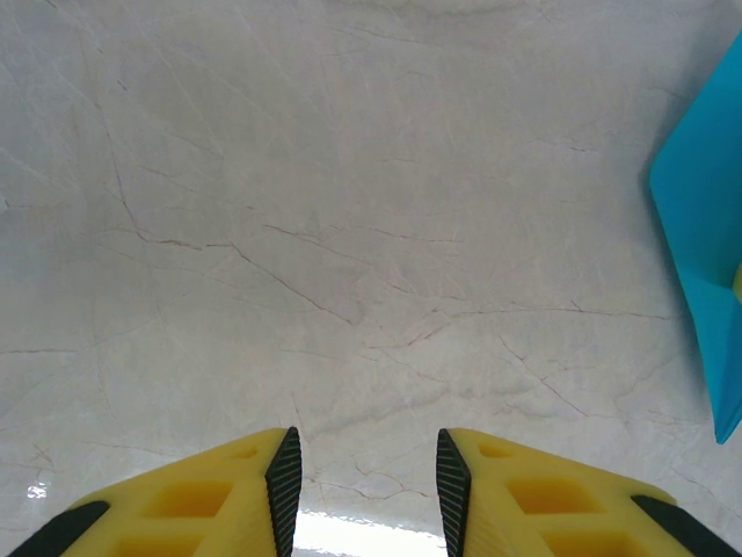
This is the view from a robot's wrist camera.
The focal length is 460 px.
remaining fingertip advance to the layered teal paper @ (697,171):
166 millimeters.
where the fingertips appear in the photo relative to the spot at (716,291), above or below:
Below.
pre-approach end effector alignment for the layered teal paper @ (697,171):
Right: 172 millimeters and up: 21 millimeters.
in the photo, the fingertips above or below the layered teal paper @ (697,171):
Below.
